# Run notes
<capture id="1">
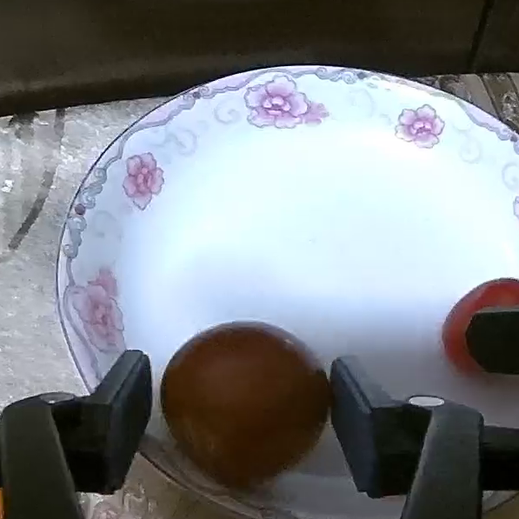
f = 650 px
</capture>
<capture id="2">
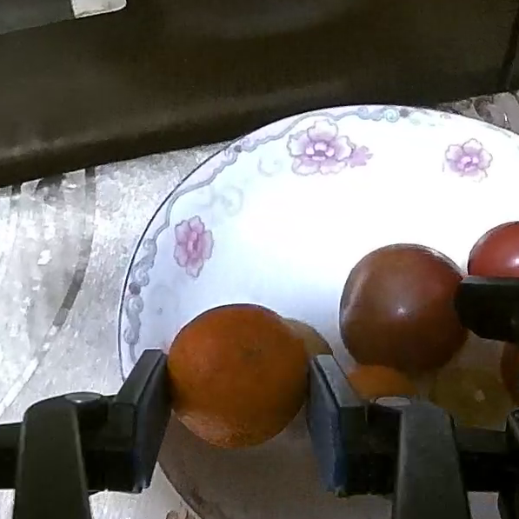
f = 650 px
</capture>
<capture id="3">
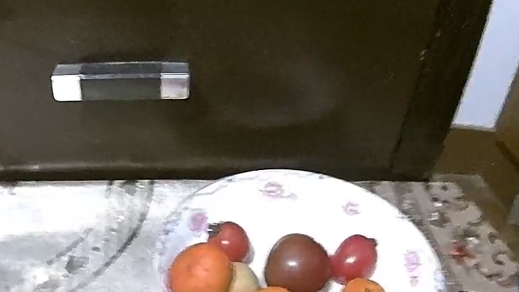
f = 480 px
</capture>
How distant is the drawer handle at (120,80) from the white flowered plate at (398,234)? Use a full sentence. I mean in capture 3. Between the white flowered plate at (398,234) and the drawer handle at (120,80), the distance is 21.4 centimetres.
